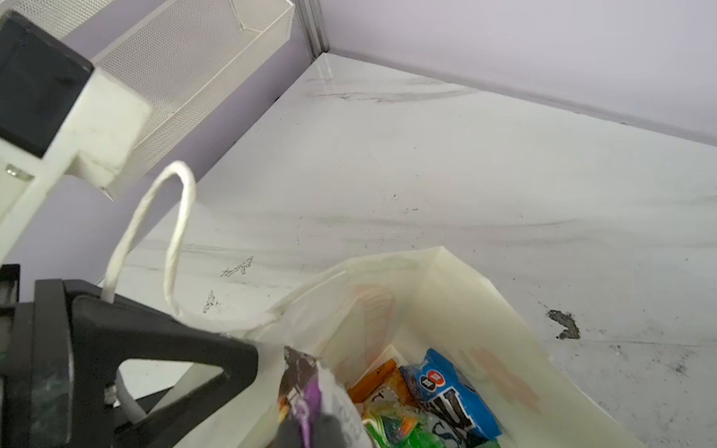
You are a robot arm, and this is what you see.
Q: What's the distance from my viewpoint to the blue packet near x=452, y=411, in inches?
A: About 12.6 inches
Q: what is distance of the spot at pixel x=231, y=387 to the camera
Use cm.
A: About 17.3 centimeters
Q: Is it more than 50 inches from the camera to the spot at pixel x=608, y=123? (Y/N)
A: N
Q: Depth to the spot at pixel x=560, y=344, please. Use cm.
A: About 43.9 centimeters
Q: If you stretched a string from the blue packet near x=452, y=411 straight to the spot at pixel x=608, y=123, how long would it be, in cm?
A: About 43.2 centimeters
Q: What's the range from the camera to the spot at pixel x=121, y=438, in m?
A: About 0.151 meters
